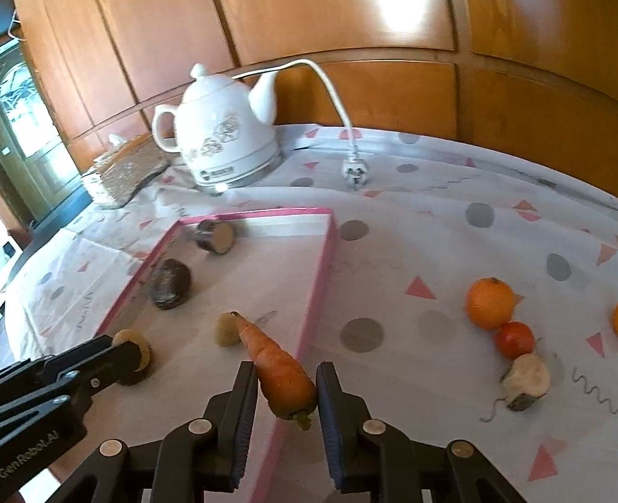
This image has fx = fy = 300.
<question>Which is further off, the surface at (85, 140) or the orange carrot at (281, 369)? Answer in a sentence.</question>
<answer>Between the orange carrot at (281, 369) and the surface at (85, 140), the one that lies farther from the camera is the surface at (85, 140).</answer>
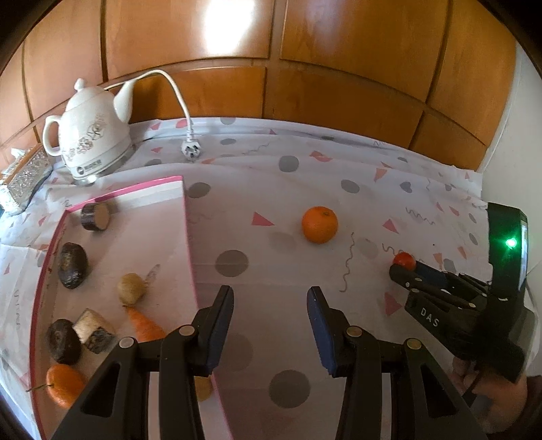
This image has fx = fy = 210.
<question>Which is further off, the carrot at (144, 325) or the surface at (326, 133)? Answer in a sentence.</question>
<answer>Between the surface at (326, 133) and the carrot at (144, 325), the one that lies farther from the camera is the surface at (326, 133).</answer>
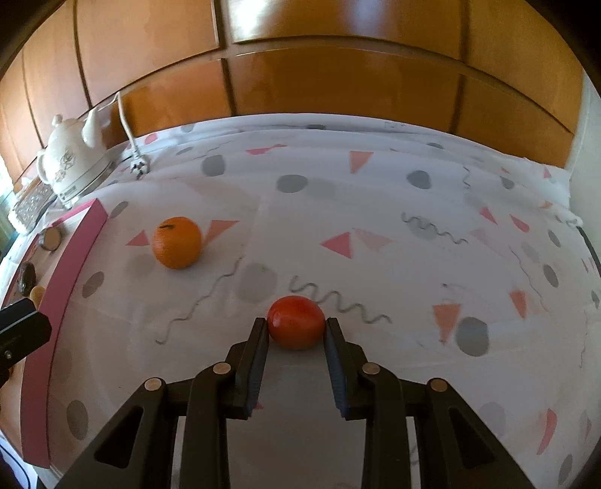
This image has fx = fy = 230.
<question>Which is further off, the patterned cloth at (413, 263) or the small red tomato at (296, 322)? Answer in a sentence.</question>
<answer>Between the small red tomato at (296, 322) and the patterned cloth at (413, 263), the one that lies farther from the camera is the patterned cloth.</answer>
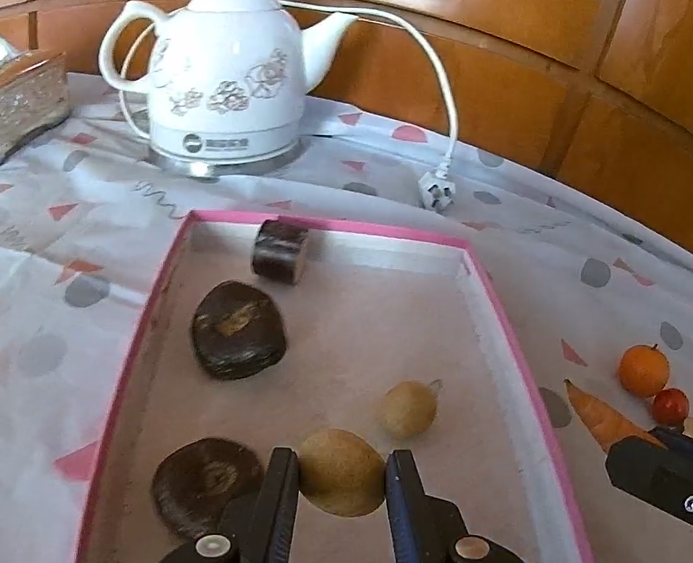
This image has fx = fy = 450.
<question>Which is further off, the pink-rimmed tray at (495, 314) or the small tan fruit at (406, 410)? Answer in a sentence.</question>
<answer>Between the small tan fruit at (406, 410) and the pink-rimmed tray at (495, 314), the one that lies farther from the camera is the pink-rimmed tray.</answer>
